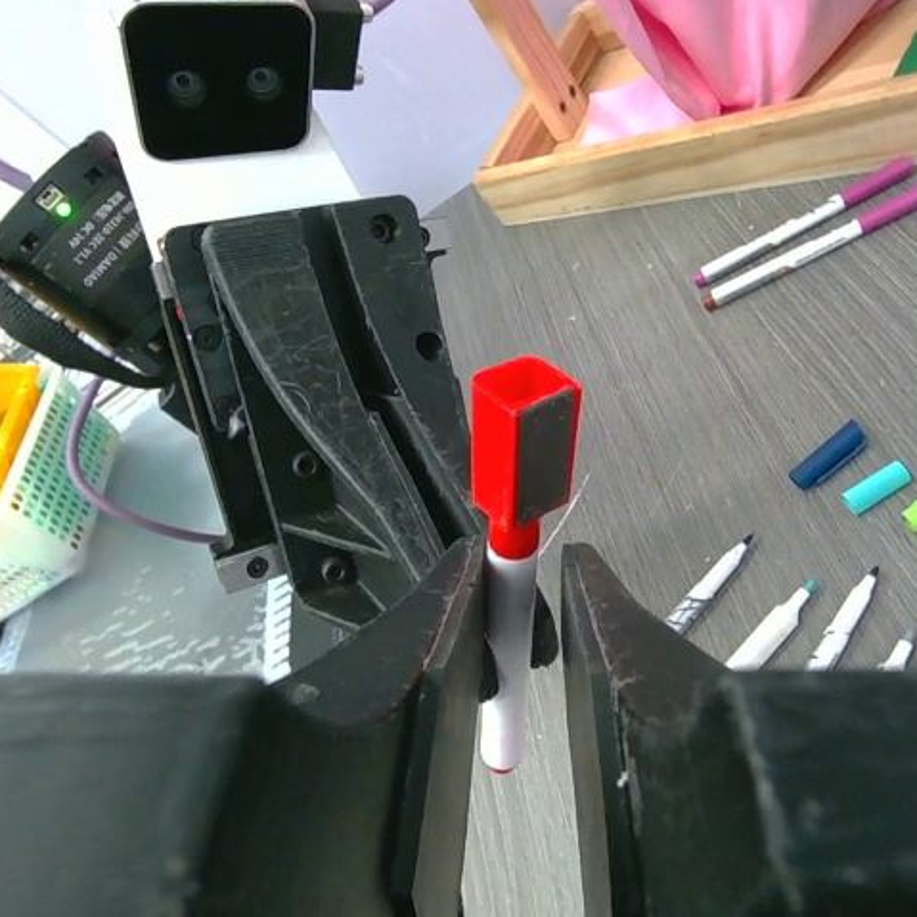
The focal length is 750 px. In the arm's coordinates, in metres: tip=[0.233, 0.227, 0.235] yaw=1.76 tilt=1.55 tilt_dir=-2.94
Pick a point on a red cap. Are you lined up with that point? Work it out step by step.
Red cap: pixel (525, 401)
Where the gripper would land if lowered straight down: (792, 812)
Error right in the image ≈ 0.025 m (as if seen from straight overhead; perspective puts the point's pixel left of the landing spot)
Error up in the image ≈ -0.005 m (as if seen from straight overhead; perspective puts the point's pixel above the landing spot)
Image right, in the arm's axes = (cos(yaw), sin(yaw)) = (cos(1.76), sin(1.76)) = (-0.188, 0.982)
Image up, in the arm's axes = (-sin(yaw), cos(yaw)) = (-0.982, -0.188)
Move = error right * image right + error up * image up = 0.025 * (-0.188, 0.982) + (-0.005) * (-0.982, -0.188) = (0.000, 0.025) m
New position = tip + move = (0.233, 0.227) + (0.000, 0.025) = (0.233, 0.252) m
Distance to move = sqrt(0.000^2 + 0.025^2) = 0.025 m
Lined up (within 0.02 m)? 0.025 >= 0.02, so no
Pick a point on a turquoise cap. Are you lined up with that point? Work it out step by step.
Turquoise cap: pixel (891, 477)
Where the gripper would land if lowered straight down: (792, 812)
Error right in the image ≈ 0.077 m
Error up in the image ≈ 0.134 m
Image right, in the arm's axes = (cos(yaw), sin(yaw)) = (cos(1.76), sin(1.76)) = (-0.188, 0.982)
Image up, in the arm's axes = (-sin(yaw), cos(yaw)) = (-0.982, -0.188)
Move = error right * image right + error up * image up = 0.077 * (-0.188, 0.982) + 0.134 * (-0.982, -0.188) = (-0.146, 0.050) m
New position = tip + move = (0.233, 0.227) + (-0.146, 0.050) = (0.087, 0.277) m
Distance to move = sqrt((-0.146)^2 + 0.050^2) = 0.154 m
Lined up (within 0.02 m)? 0.154 >= 0.02, so no
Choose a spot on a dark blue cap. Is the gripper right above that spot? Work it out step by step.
Dark blue cap: pixel (843, 447)
Where the gripper would land if lowered straight down: (792, 812)
Error right in the image ≈ 0.061 m
Error up in the image ≈ 0.157 m
Image right, in the arm's axes = (cos(yaw), sin(yaw)) = (cos(1.76), sin(1.76)) = (-0.188, 0.982)
Image up, in the arm's axes = (-sin(yaw), cos(yaw)) = (-0.982, -0.188)
Move = error right * image right + error up * image up = 0.061 * (-0.188, 0.982) + 0.157 * (-0.982, -0.188) = (-0.166, 0.030) m
New position = tip + move = (0.233, 0.227) + (-0.166, 0.030) = (0.067, 0.257) m
Distance to move = sqrt((-0.166)^2 + 0.030^2) = 0.169 m
Lined up (within 0.02 m)? 0.169 >= 0.02, so no
